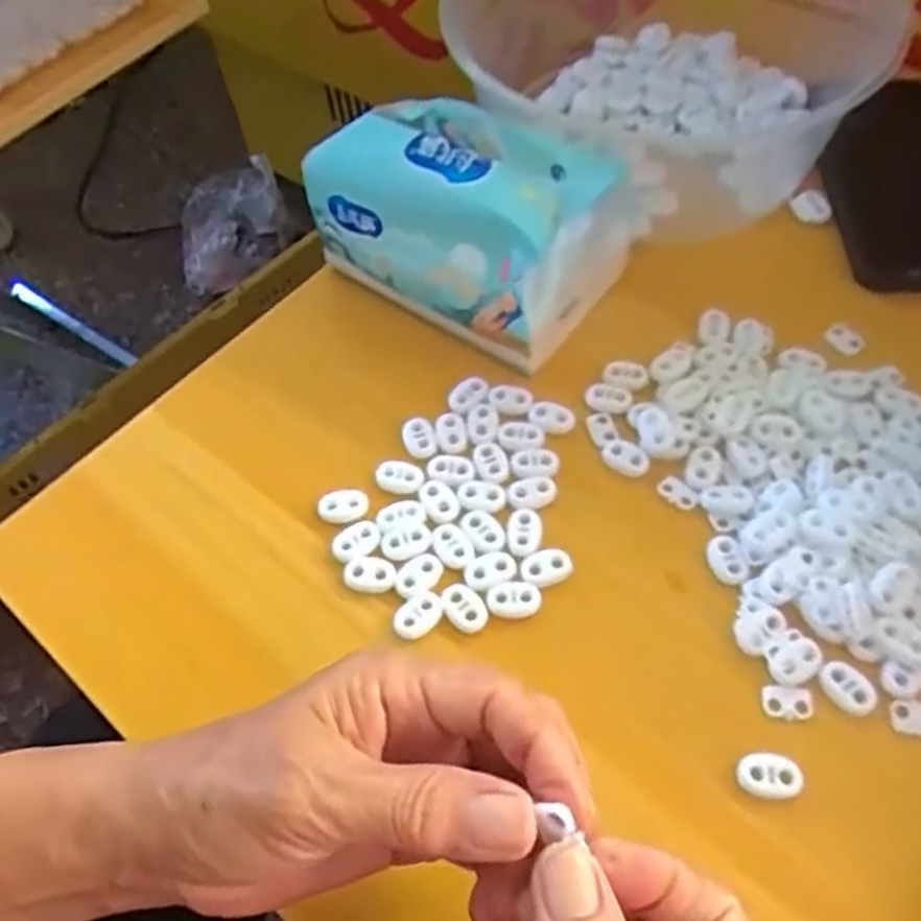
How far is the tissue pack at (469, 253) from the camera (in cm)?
41.4
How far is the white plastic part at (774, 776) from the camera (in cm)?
30.2
